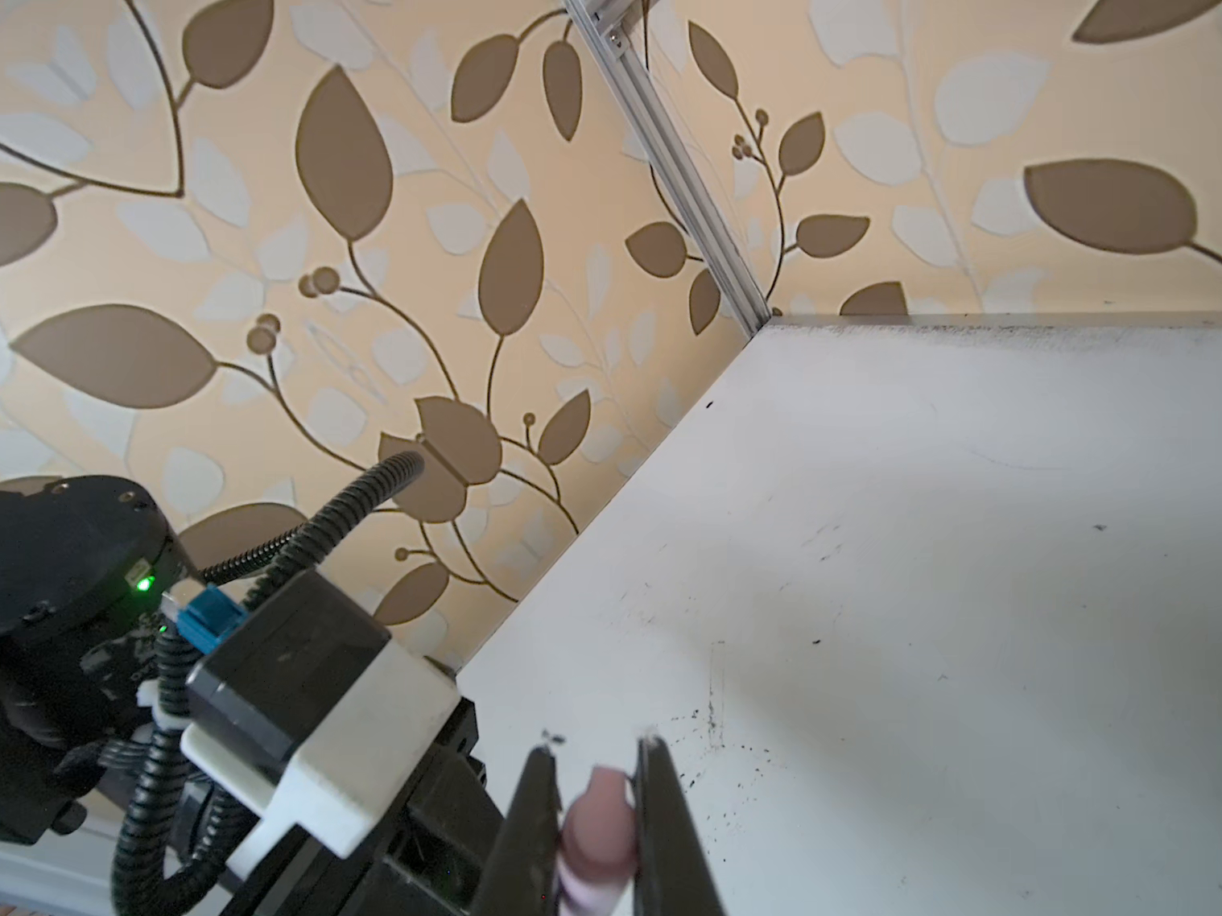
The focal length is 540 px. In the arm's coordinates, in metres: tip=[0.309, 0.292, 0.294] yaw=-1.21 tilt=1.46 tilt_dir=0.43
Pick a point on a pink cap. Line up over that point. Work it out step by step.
Pink cap: at (598, 822)
Spot straight below the gripper: below the picture
Gap right in the picture ≈ 0.008 m
Gap up in the picture ≈ -0.012 m, after correcting for the viewing angle (in raw pixels, the point is above the landing spot)
Picture right, in the arm's axes = (cos(yaw), sin(yaw)) = (cos(-1.21), sin(-1.21)) = (0.353, -0.936)
Picture up, in the arm's axes = (-sin(yaw), cos(yaw)) = (0.936, 0.353)
Move = gap right * picture right + gap up * picture up = 0.008 * (0.353, -0.936) + (-0.012) * (0.936, 0.353) = (-0.008, -0.012) m
Target = tip + move = (0.309, 0.292) + (-0.008, -0.012) = (0.301, 0.280) m
Distance to move = sqrt((-0.008)^2 + (-0.012)^2) = 0.014 m
Already lined up (within 0.02 m)? 0.014 < 0.02, so yes
